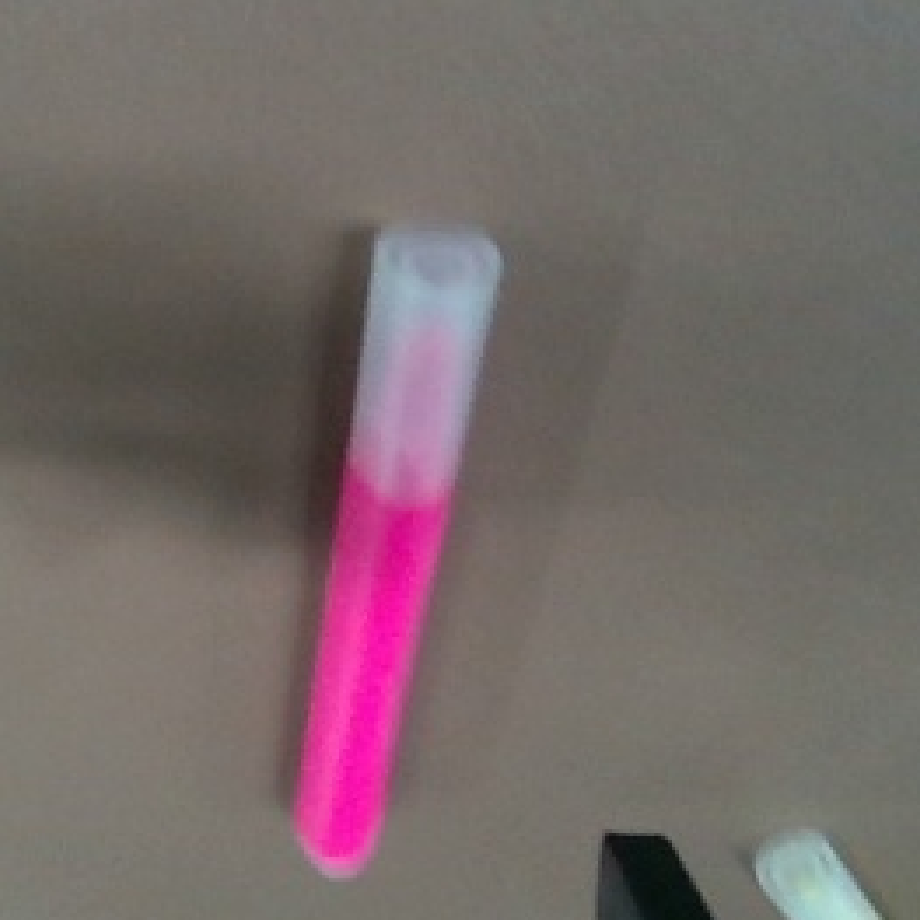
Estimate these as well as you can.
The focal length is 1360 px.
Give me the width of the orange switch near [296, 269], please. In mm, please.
This photo doesn't show any orange switch.
Locate the magenta-pink pale-capped marker with one point.
[383, 596]
